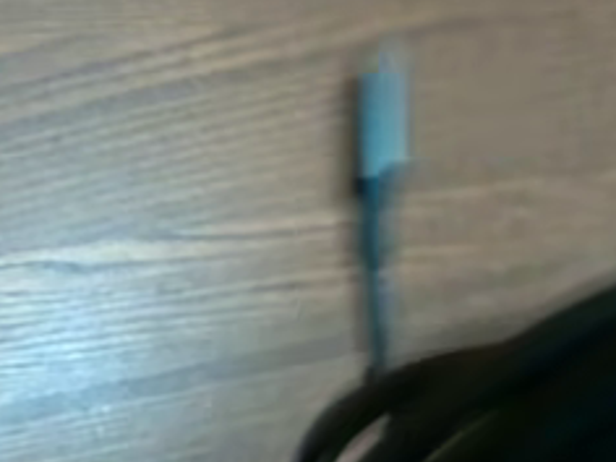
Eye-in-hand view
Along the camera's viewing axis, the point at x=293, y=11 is 53 cm out.
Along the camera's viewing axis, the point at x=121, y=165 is 45 cm out.
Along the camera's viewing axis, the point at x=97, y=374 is 41 cm out.
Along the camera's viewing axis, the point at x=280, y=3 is 53 cm out.
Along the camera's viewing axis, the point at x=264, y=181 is 48 cm out.
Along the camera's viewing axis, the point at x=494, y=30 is 60 cm out.
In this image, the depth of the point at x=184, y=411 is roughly 42 cm.
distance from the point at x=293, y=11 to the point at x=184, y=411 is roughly 26 cm
